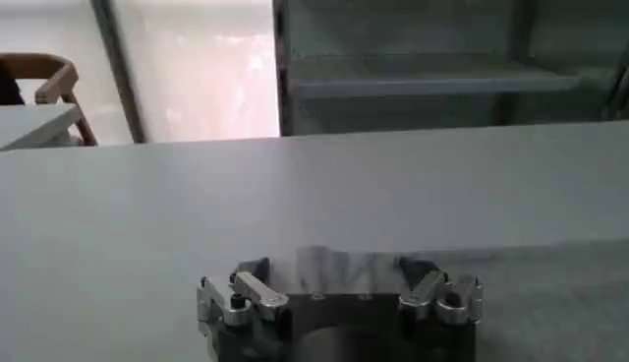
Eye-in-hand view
**Estimate how far from the lens the wooden chair at (58, 85) is.
A. 69.7 inches B. 39.7 inches**
B

**What's the camera depth reading for the shelf at (432, 80)?
A. 77.4 inches B. 9.2 inches C. 18.7 inches D. 38.0 inches**
D

**From where this photo was taken, how far away is the tabletop at (198, 198)?
A. 11.9 inches B. 6.3 inches C. 22.3 inches D. 3.3 inches**
A

**Does the camera see the spot at (159, 35) from a shorter distance than the spot at (205, 167)?
A. No B. Yes**
A

**From this vantage point, how far off is the spot at (146, 42)?
A. 53.5 inches B. 31.4 inches**
A

**Give me the range from the camera to the spot at (322, 182).
A. 12.8 inches B. 7.3 inches**
A

**Checking: how far is the spot at (159, 35) from the wooden chair at (58, 85)?
A. 53.5 inches B. 89.4 inches C. 32.0 inches D. 19.1 inches**
D

